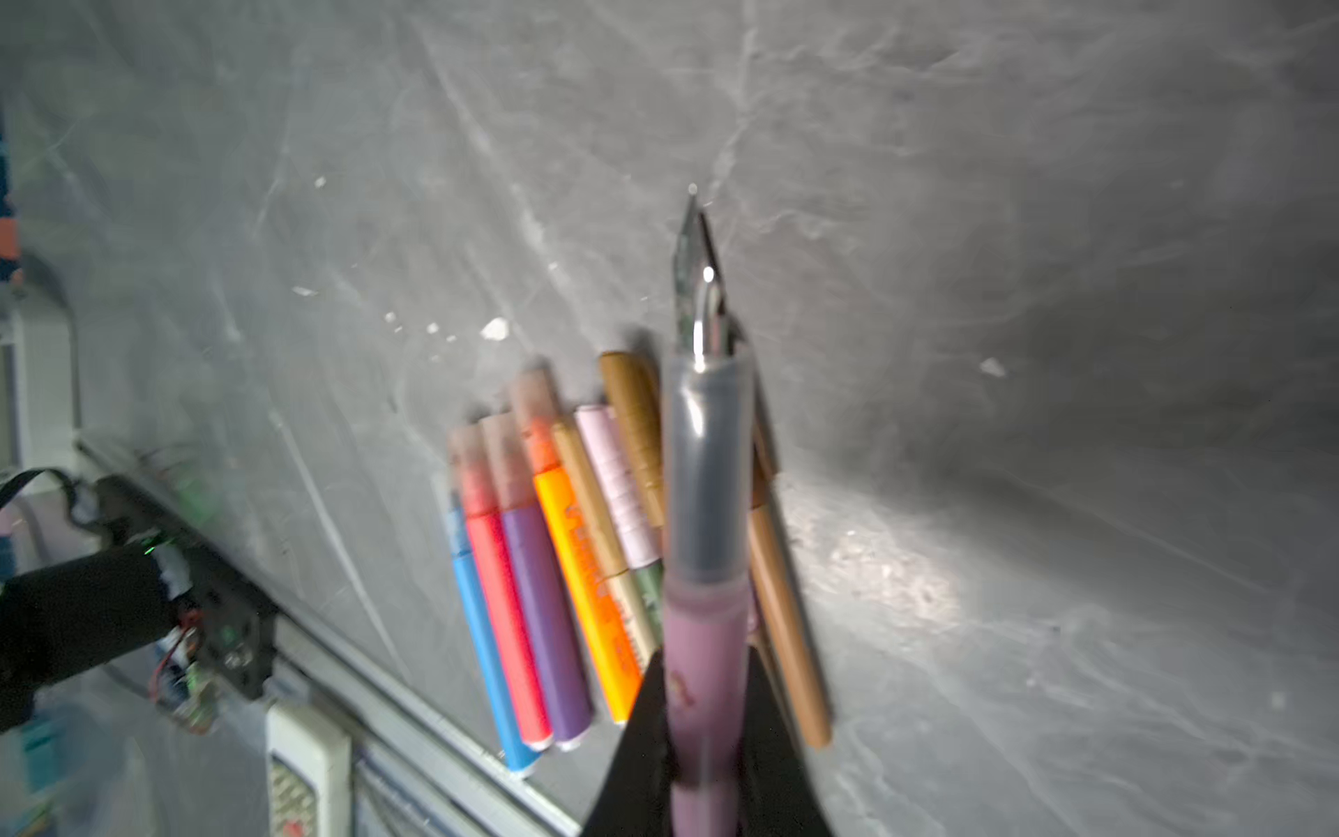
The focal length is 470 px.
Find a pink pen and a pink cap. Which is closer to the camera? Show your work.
Pink pen: pixel (708, 774), depth ≈ 7.5 cm
Pink cap: pixel (597, 425), depth ≈ 16.6 cm
Compare the depths: 7.5 < 16.6
Closer to the camera: pink pen
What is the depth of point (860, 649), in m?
0.15
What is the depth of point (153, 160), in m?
0.27
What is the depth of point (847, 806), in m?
0.16
